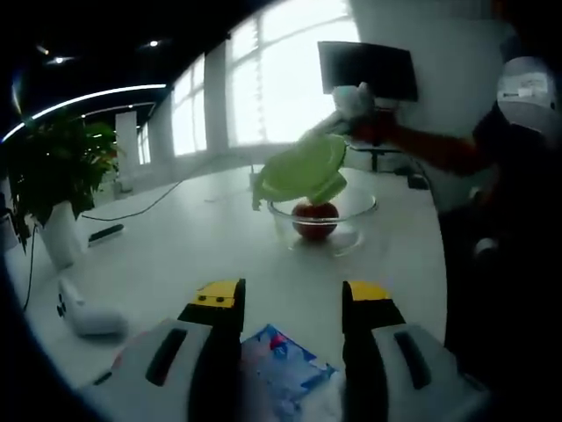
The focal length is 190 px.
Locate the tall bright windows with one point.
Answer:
[290,79]

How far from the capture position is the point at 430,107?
897 mm

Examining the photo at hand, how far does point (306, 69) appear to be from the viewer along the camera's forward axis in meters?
1.460

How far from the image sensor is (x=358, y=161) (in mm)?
1199

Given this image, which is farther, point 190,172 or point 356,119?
point 190,172

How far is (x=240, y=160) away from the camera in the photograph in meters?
2.321

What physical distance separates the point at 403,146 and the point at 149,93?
5.421 meters

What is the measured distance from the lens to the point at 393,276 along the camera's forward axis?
18.8 cm

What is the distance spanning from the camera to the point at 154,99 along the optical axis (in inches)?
138.26

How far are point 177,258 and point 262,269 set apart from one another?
14.5 cm

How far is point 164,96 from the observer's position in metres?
3.553

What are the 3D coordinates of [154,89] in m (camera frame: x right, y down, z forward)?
(-3.315, -2.874, 3.074)

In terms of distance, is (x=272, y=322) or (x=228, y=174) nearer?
(x=272, y=322)

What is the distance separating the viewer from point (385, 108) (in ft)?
3.441

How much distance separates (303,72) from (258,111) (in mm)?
704

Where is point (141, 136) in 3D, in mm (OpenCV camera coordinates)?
(-4646, -2149, 4275)

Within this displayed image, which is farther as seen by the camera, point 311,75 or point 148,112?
point 148,112

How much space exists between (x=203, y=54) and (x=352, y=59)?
308.3cm
